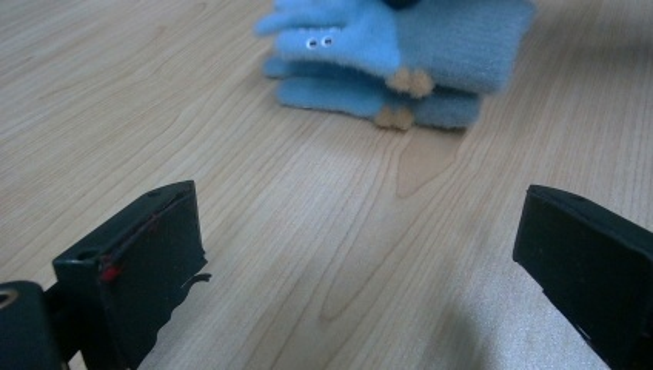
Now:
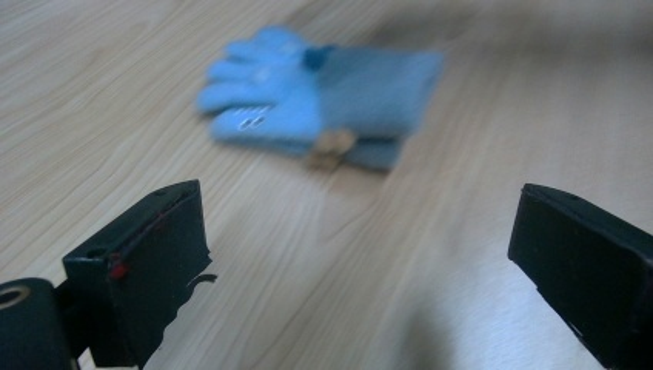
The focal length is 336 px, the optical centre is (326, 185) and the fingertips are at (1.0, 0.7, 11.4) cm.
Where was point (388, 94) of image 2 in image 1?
[476, 37]
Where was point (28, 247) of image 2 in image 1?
[99, 200]
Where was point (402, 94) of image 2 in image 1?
[492, 40]
